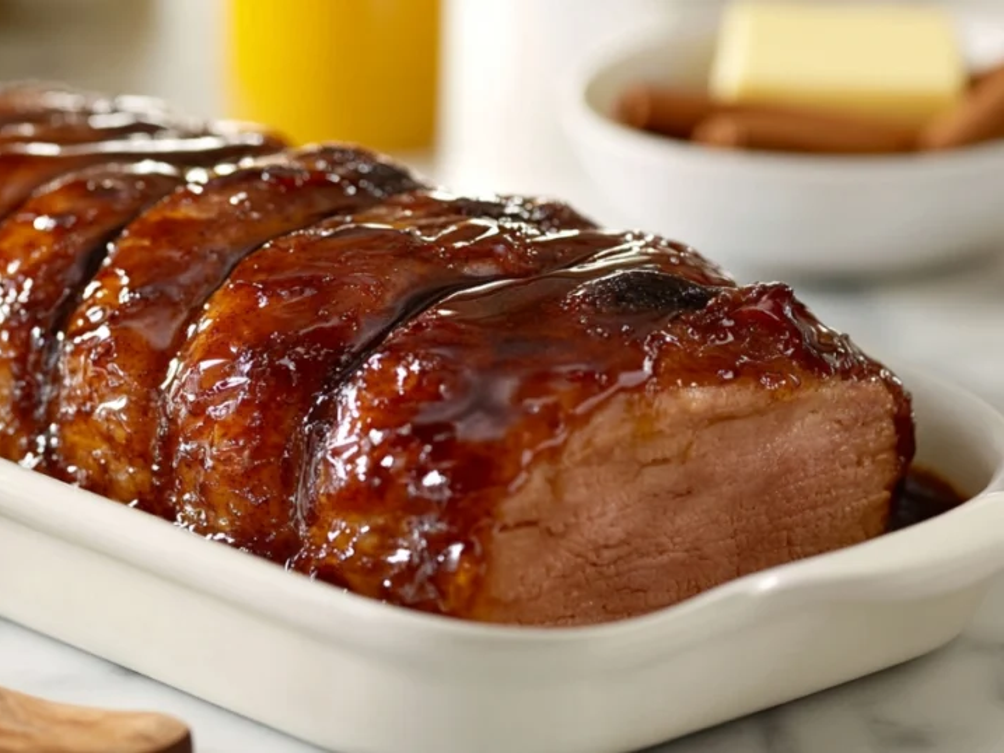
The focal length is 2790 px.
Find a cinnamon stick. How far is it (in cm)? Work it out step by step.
Pixel: (801, 133)
Opposite edges: (695, 130), (912, 139)
Size in pixels = sqrt((912 - 695)**2 + (139 - 130)**2) = 217 px
Physical size ~ 6.0 cm
Depth = focal length * physical size / size in pixels = 2790 * 6.0 / 217 = 77.1 cm
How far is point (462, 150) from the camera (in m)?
0.895
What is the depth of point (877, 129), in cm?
76.8
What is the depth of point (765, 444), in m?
0.510
